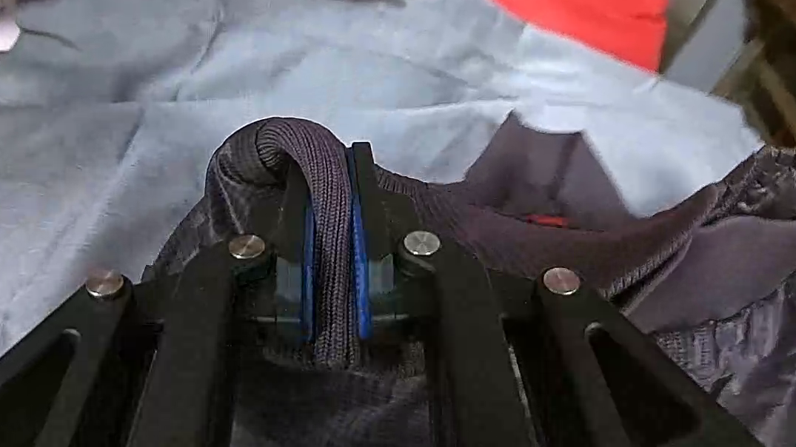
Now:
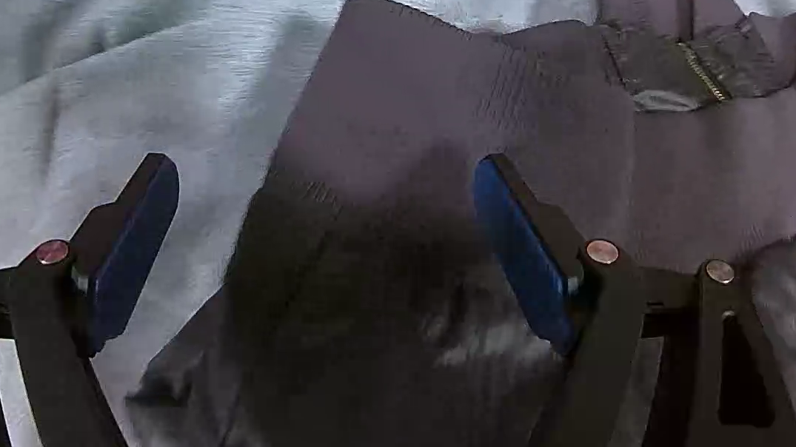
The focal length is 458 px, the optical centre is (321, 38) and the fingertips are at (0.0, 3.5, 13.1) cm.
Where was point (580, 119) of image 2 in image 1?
[432, 215]
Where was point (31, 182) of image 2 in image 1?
[110, 158]
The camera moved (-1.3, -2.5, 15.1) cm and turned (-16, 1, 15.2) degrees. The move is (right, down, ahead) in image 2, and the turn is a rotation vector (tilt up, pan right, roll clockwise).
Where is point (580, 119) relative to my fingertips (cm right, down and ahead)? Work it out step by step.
Same point in image 1: (432, 215)
Lens distortion: too large to triangulate
Depth by eye ≈ 14.2 cm
Right of the camera ≈ 9.2 cm
Down from the camera ≈ 2.9 cm
From the fingertips = (right, down, depth) − fingertips = (9.2, 2.9, 14.2) − (0.0, 3.5, 13.1) = (9.2, -0.6, 1.1) cm
Would closing now pinch that exact spot? no
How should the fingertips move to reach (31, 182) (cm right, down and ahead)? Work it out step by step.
Same point in image 1: (110, 158)
Lens distortion: large, but it has little effect on this depth
Without the rotation = (110, 158) rotated by (16, -1, -15.2) degrees = (132, 79)
Disparity in y = 79 − 182 = -103 px
Pixels from centre = 79 − 38 = 41 px
Depth = (focal length × move down − pixels from centre × move ahead) / disparity = (458 × (-2.5) − 41 × 15.1) / (-103) = (-1145 − 619.1) / (-103) = -1764.1 / (-103) = 17.1 cm
Right of the camera ≈ -13.2 cm
Down from the camera ≈ 6.5 cm
From the fingertips = (right, down, depth) − fingertips = (-13.2, 6.5, 17.1) − (0.0, 3.5, 13.1) = (-13.2, 3.0, 4.0) cm
Would closing now pinch that exact spot? no
